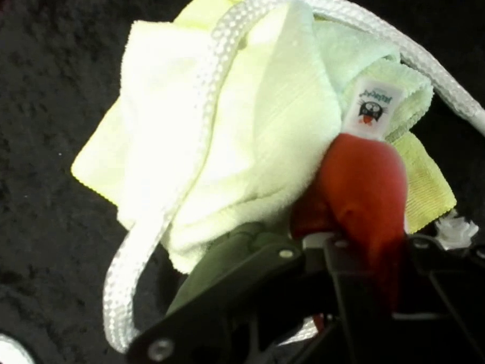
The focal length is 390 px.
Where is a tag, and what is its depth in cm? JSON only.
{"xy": [377, 98], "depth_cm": 16.8}
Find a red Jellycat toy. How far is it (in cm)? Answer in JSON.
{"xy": [351, 203], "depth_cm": 14.2}
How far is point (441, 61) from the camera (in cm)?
24.7
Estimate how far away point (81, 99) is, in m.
0.253
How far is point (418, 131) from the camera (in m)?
0.255
